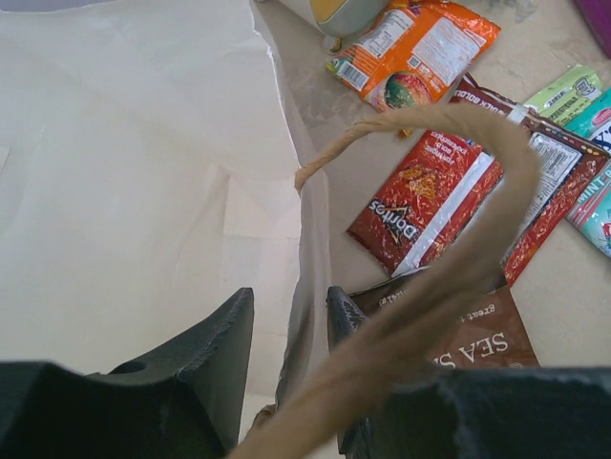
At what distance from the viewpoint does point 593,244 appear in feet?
1.279

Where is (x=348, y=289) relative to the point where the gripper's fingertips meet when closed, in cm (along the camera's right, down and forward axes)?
(5.2, 3.9, 27.1)

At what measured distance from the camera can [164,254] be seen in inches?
10.53

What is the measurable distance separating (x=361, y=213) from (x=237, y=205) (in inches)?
7.08

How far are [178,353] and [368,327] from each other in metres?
0.048

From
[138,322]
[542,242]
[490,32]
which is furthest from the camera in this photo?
[490,32]

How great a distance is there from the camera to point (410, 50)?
0.416 m

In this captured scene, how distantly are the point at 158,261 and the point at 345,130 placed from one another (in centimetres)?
27.6

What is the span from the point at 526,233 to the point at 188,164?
345 millimetres

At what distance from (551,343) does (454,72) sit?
315 mm

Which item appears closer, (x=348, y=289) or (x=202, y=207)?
(x=202, y=207)

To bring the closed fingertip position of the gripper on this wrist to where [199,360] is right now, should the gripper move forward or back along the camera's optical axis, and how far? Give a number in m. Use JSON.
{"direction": "back", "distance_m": 0.070}

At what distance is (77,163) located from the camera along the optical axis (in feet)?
0.806

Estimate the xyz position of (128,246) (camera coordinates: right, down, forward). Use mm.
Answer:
(-126, 9, 256)

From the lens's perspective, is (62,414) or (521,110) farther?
(521,110)

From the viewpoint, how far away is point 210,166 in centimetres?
28.0

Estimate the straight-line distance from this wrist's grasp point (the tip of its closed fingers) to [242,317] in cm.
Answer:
3.1

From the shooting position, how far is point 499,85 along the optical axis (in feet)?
1.424

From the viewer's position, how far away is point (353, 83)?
16.90 inches

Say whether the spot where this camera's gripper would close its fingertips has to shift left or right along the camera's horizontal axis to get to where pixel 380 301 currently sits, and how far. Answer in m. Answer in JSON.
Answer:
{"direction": "right", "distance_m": 0.080}

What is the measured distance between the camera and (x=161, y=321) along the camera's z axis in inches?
10.24

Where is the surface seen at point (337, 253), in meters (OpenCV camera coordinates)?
(0.031, 0.024, 0.425)

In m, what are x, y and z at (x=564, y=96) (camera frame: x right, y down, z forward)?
(0.286, -0.153, 0.412)

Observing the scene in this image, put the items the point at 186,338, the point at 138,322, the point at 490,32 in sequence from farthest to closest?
1. the point at 490,32
2. the point at 138,322
3. the point at 186,338

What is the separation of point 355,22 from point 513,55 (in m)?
0.195

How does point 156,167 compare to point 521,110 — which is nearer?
point 156,167

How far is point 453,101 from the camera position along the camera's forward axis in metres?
0.422
